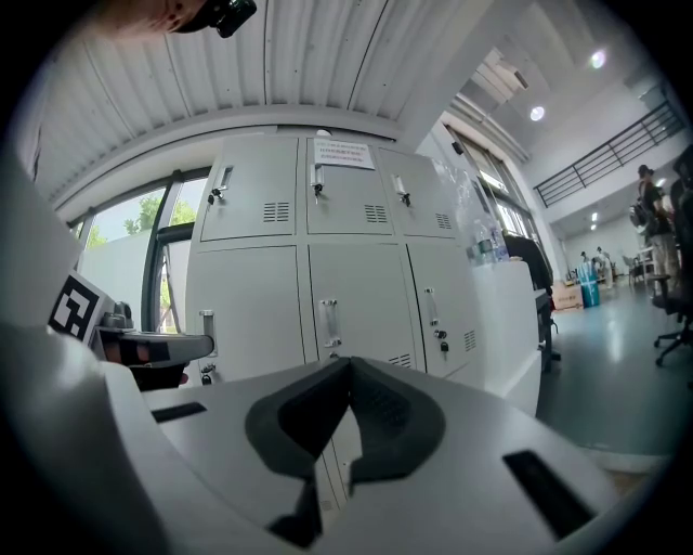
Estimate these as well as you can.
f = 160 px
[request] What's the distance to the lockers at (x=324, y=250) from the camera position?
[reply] 41.6cm.
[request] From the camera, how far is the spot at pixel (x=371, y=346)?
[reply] 39.0cm.
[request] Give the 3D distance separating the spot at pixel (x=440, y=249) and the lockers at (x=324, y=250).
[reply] 39.5cm.
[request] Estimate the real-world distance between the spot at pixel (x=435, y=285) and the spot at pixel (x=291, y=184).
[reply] 54.0cm.
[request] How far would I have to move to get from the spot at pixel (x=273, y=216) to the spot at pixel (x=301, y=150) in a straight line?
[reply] 29.4cm.
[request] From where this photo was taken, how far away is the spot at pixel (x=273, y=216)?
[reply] 40.2cm.
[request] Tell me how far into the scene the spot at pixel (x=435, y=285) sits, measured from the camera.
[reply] 48.1cm.
